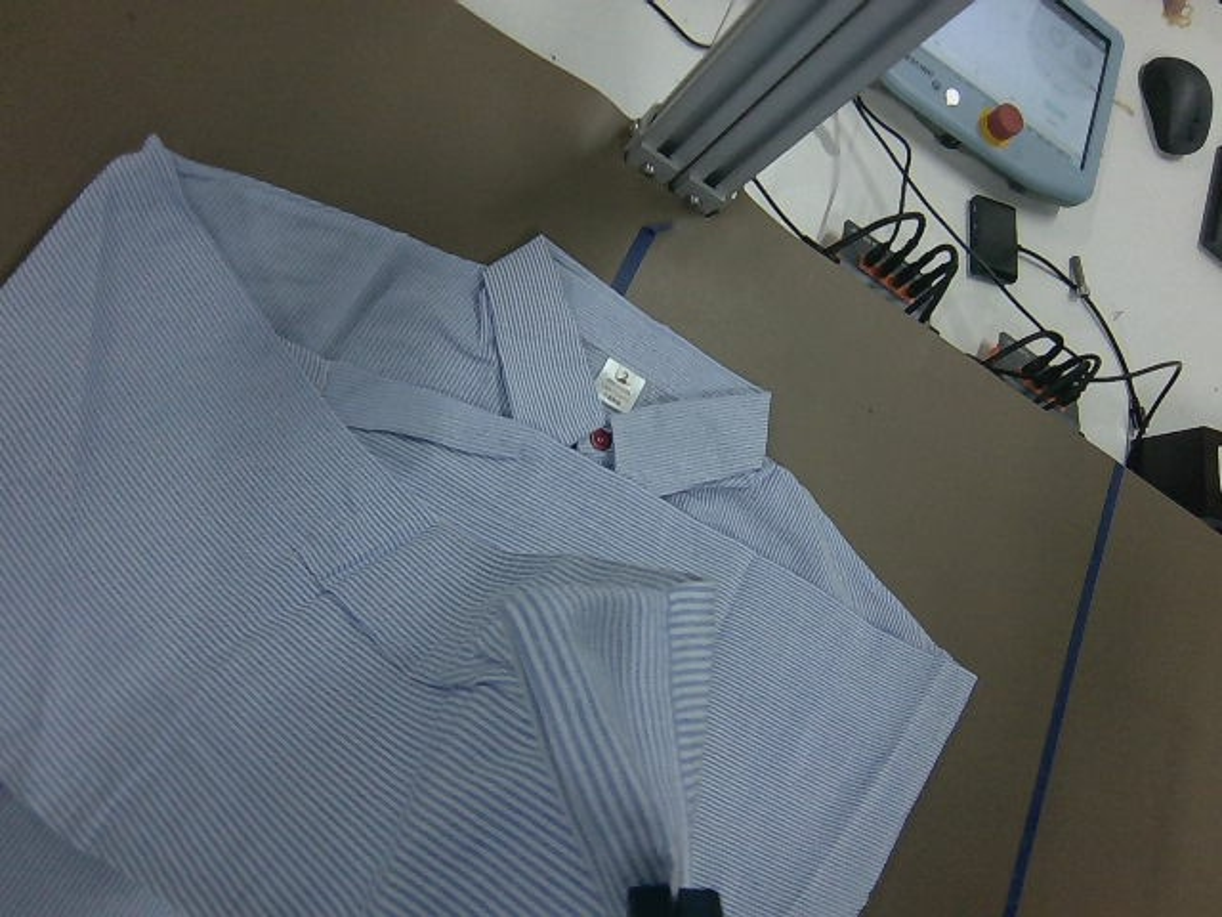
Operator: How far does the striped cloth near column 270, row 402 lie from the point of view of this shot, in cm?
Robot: Somewhere near 41.7 cm.
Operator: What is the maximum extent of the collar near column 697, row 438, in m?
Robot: It comes to about 0.172 m.
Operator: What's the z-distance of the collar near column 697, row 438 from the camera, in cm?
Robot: The collar near column 697, row 438 sits about 50.6 cm away.
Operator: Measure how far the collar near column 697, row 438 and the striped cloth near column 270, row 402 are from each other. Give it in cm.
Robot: 22.8 cm or so.
